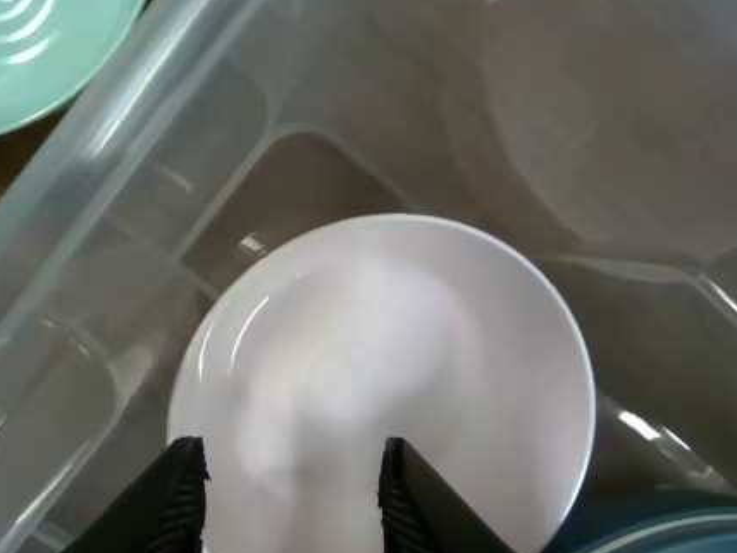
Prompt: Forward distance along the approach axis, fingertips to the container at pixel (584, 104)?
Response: In the pointing direction, the distance still to close between the jaws and the container at pixel (584, 104) is 14.6 cm.

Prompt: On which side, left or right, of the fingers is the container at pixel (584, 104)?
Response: Relative to my fingers, the container at pixel (584, 104) is on my right.

